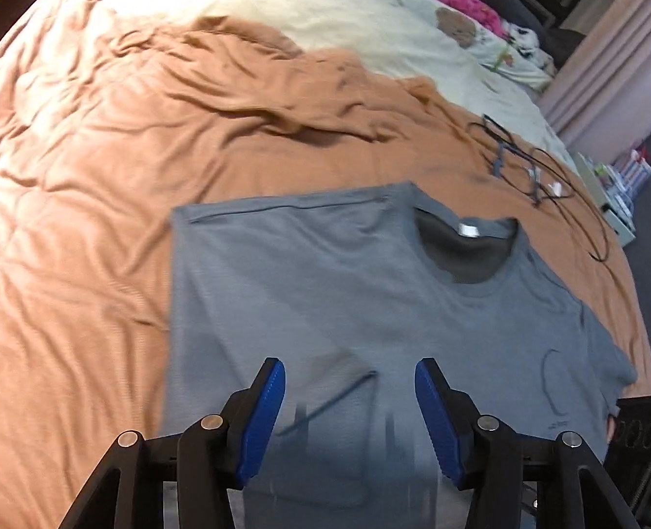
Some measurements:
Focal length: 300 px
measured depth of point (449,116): 17.4 in
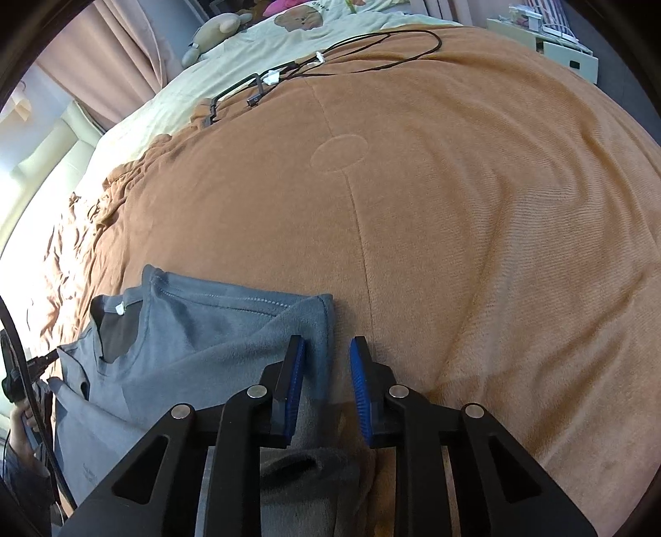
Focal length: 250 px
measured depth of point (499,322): 4.4 in
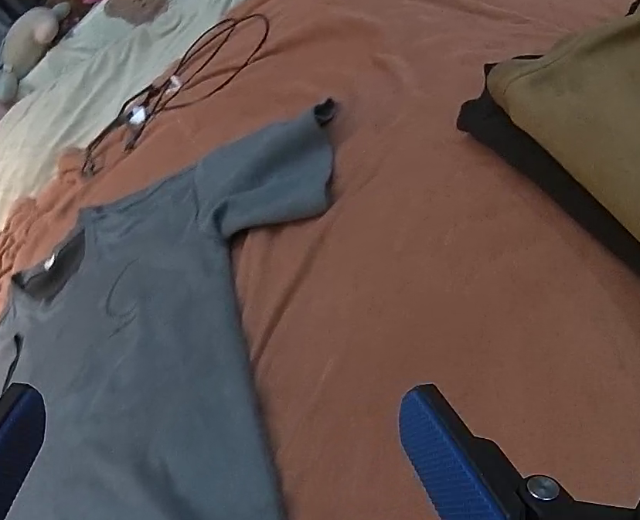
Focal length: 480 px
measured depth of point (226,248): 16.2 in
